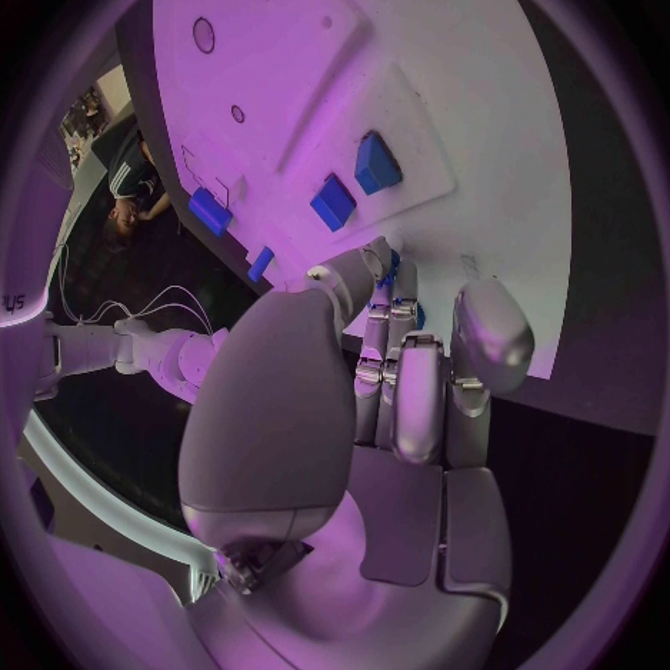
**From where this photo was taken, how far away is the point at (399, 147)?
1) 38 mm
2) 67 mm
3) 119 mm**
2

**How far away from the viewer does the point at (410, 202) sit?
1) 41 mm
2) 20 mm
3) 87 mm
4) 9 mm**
3

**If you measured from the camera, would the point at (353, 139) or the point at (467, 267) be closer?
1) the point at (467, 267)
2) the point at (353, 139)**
2

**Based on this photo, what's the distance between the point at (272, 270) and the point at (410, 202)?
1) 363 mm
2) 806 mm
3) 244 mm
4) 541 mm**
3

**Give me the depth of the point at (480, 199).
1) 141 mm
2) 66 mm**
2

